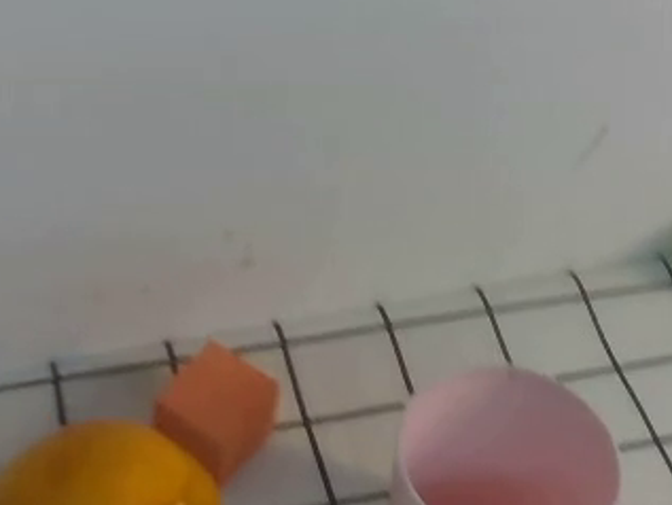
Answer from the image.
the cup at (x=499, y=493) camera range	51.0 centimetres
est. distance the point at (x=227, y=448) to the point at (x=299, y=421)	5.3 centimetres
